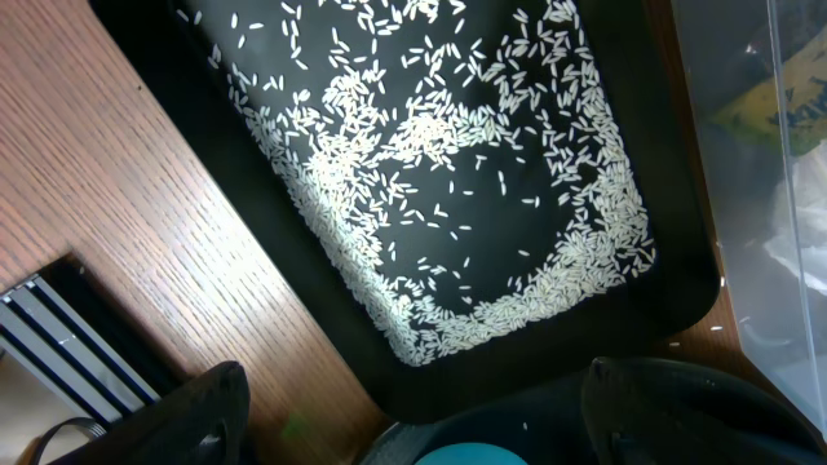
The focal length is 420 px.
- How far must the end effector travel sideways and vertically to aim directly at the rice at column 451, row 168, in m? A rough figure will do.
- 0.02 metres right, then 0.01 metres up.
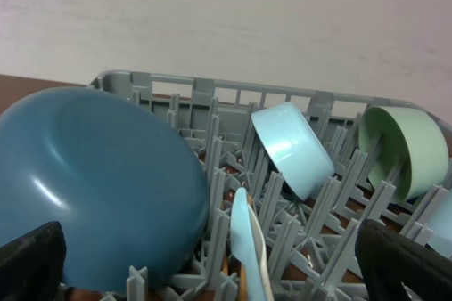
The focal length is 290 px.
- How far must the end effector travel sideways and vertically to aim directly at the white spoon?
A) 0.04 metres right, then 0.11 metres down
B) 0.04 metres left, then 0.11 metres down
C) 0.04 metres left, then 0.11 metres up
D) 0.04 metres right, then 0.11 metres up
- A)
